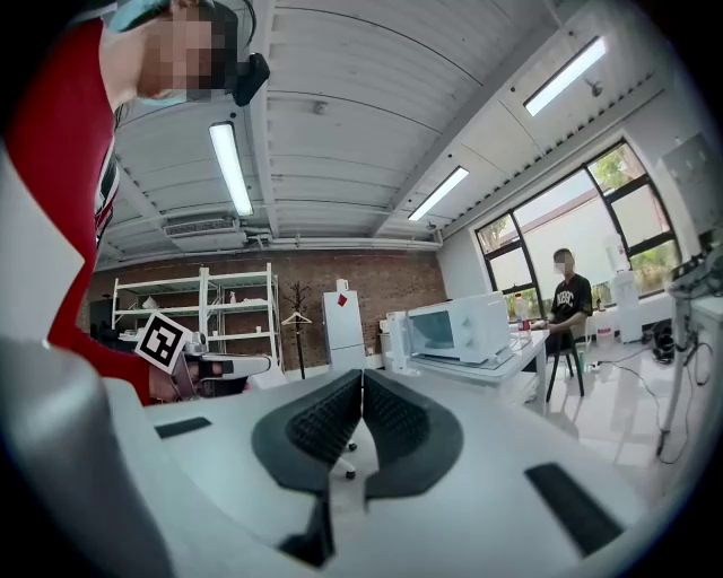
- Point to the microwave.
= column 463, row 329
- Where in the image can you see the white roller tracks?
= Not in frame.
